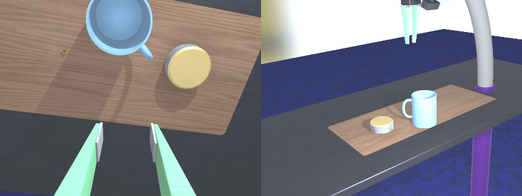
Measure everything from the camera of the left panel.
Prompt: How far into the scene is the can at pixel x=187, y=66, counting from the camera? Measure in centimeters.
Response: 39.9 cm or so.

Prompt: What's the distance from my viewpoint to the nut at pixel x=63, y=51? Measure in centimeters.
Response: About 40.5 cm.

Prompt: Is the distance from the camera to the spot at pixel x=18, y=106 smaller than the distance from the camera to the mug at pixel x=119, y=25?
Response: no

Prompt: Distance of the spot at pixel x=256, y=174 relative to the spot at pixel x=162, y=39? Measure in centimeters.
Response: Looks like 46.1 cm.

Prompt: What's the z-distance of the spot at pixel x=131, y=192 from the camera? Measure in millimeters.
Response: Around 579 mm.

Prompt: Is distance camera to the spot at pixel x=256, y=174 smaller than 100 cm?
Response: yes

